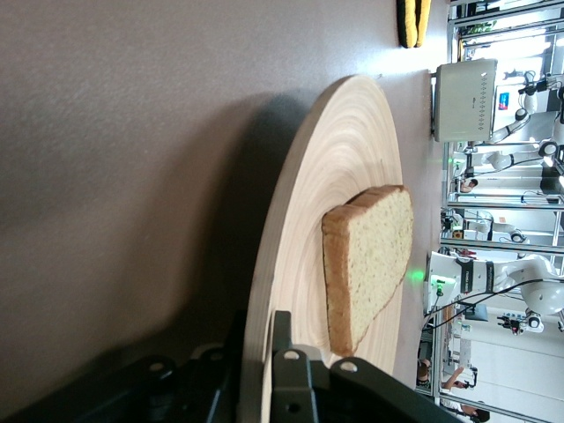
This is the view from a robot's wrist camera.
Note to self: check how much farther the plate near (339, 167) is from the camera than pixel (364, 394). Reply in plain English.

The depth of the plate near (339, 167) minus the depth of pixel (364, 394) comes out to 14.1 cm.

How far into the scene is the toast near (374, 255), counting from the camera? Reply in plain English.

The toast near (374, 255) is at a depth of 27.6 cm.

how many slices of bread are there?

just one

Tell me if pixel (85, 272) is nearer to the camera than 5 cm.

no

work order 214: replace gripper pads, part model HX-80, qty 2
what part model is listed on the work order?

HX-80

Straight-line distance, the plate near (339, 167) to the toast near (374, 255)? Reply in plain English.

A string stretched from the plate near (339, 167) to the toast near (374, 255) would measure 8.2 cm.

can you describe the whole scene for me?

the view is turned sideways and shows a slice of bread on a round wooden plate, resting on a brownish-grey table with a black gripper at the edge. there's a pale box and part of something yellow and black further along the table. behind that is a bright lab-like room with white robot arms, metal frames and a few people.

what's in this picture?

a slice of bread on a round wooden plate in front of a robot gripper, with white robot arms in the background.

